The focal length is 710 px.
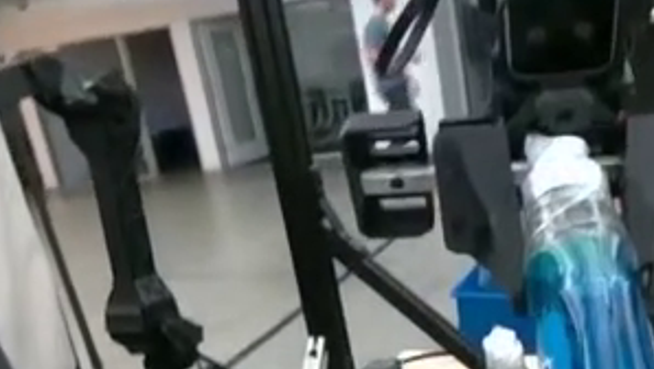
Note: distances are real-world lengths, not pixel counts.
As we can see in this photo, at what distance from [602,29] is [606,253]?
108 millimetres

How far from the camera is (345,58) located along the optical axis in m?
5.62

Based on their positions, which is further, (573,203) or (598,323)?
(573,203)

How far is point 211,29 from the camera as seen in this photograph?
5.77m

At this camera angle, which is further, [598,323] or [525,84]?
[525,84]

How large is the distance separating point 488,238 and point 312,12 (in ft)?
18.02

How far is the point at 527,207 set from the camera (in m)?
0.24

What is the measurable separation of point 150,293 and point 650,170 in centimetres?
72.9

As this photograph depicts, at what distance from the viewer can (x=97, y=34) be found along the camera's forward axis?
5.67 meters

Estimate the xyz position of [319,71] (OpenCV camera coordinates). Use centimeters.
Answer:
(-2.5, -84.5, 560.0)

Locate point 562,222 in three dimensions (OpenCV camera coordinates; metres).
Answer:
(0.076, 0.012, 0.218)

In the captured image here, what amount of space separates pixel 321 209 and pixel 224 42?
519.7 cm

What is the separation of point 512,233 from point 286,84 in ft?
1.74

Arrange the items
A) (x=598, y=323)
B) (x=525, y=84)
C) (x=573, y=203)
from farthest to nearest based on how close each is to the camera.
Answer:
(x=525, y=84)
(x=573, y=203)
(x=598, y=323)

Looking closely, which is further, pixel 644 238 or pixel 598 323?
pixel 644 238

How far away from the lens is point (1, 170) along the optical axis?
8.788 feet

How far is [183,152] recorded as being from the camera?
19.457 ft

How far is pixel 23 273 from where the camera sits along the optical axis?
267.2 cm

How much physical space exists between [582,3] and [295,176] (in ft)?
1.69

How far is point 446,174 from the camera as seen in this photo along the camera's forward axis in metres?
0.28

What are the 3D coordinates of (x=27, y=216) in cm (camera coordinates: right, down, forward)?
(-103.5, 12.5, 272.8)

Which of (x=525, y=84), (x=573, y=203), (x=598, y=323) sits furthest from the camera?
(x=525, y=84)

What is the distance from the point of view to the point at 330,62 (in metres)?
5.61
